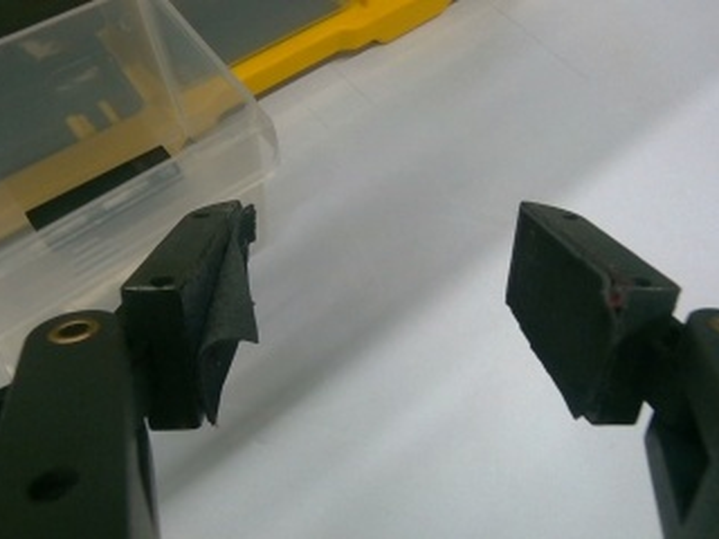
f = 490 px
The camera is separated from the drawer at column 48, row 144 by 183 millimetres.
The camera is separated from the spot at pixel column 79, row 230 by 123 millimetres.
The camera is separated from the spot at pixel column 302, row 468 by 194 millimetres.
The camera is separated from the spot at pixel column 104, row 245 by 132 millimetres.
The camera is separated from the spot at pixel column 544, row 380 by 219 millimetres.
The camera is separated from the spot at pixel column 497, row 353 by 222 millimetres.
